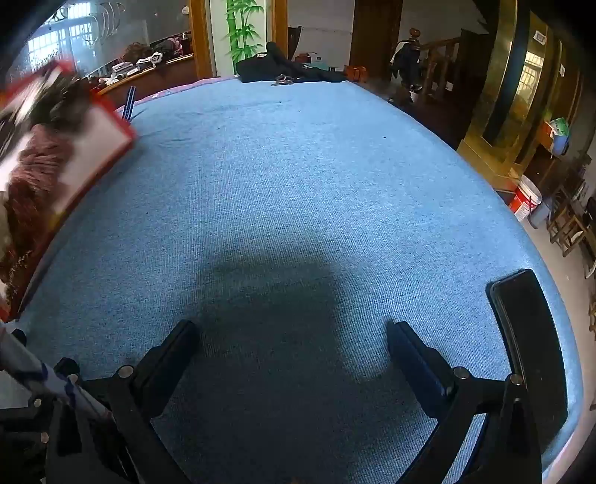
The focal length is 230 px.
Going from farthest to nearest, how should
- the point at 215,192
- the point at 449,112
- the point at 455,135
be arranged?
the point at 449,112 → the point at 455,135 → the point at 215,192

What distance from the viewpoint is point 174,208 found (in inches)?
6.43

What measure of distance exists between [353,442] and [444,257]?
134mm

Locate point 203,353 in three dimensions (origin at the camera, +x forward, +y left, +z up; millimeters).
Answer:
(105, 47, -50)

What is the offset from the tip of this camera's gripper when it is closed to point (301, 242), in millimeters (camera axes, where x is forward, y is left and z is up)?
(16, -3, 46)

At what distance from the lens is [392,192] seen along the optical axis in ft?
0.573

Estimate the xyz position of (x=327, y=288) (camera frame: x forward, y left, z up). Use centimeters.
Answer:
(12.7, -1.9, -1.7)

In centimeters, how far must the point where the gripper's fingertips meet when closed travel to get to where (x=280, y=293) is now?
1.9

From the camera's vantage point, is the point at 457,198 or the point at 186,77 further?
the point at 186,77

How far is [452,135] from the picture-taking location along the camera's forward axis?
1442mm

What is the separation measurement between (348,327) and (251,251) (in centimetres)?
7.3

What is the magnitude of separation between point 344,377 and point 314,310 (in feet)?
0.129

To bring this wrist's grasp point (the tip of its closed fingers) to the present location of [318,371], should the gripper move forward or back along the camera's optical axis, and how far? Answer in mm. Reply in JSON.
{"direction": "back", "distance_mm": 27}

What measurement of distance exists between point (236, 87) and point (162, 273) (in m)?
0.442

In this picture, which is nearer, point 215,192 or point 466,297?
point 466,297

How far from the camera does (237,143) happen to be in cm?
21.9

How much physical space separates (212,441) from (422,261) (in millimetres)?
164

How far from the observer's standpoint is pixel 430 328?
112 mm

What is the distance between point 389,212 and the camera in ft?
0.529

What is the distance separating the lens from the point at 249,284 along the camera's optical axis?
5.05 inches

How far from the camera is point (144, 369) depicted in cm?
6.5

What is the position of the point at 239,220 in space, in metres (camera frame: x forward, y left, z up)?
(0.155, 0.038, 0.026)

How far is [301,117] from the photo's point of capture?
0.259m

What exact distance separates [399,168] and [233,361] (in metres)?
0.216

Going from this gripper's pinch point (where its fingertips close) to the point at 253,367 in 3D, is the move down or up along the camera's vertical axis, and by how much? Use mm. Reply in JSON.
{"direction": "down", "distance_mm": 18}

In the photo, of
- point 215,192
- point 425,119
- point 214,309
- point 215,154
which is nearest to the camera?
point 214,309
